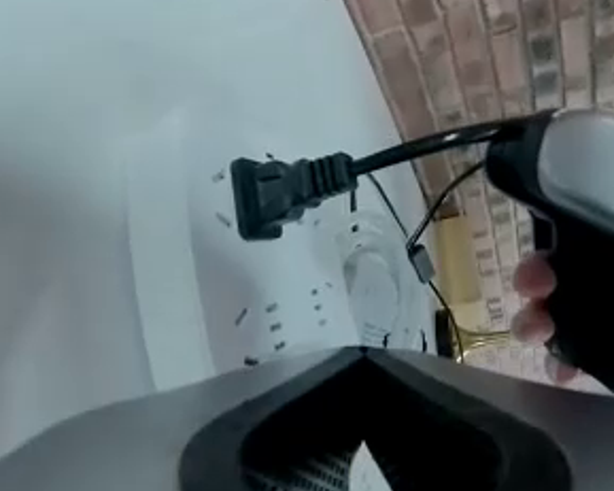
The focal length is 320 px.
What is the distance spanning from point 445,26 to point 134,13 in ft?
1.56

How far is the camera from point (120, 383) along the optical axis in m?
0.09

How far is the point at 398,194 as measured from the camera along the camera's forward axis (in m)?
0.45

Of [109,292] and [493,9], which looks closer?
[109,292]

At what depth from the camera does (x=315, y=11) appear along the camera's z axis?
11.20 inches

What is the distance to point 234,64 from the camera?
15.7cm

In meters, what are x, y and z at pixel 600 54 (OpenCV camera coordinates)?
(0.491, -0.314, 0.344)

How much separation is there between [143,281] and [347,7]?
1.629 ft

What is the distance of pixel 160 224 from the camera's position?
10.9 centimetres

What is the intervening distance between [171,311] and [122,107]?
0.232 feet

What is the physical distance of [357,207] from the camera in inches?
11.15

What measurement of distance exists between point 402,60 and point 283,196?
48.6 centimetres

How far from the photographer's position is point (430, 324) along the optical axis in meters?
0.47

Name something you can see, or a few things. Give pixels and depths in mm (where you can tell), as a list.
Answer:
- black plug [277,196]: 99 mm
- power strip [285,283]

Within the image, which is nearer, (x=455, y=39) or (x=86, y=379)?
(x=86, y=379)

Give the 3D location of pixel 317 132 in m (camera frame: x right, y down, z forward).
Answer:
(0.007, -0.087, 0.238)

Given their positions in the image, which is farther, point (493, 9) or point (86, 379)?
point (493, 9)

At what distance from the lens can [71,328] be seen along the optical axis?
3.09 inches
